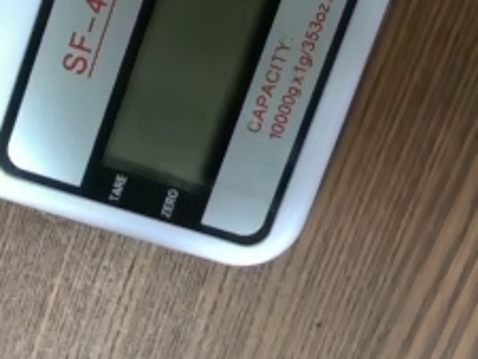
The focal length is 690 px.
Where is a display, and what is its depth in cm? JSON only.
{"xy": [190, 71], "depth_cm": 13.3}
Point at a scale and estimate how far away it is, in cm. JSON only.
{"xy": [94, 56], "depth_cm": 13.0}
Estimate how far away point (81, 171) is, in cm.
13.3
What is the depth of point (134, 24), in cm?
13.0
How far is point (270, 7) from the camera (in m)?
0.133
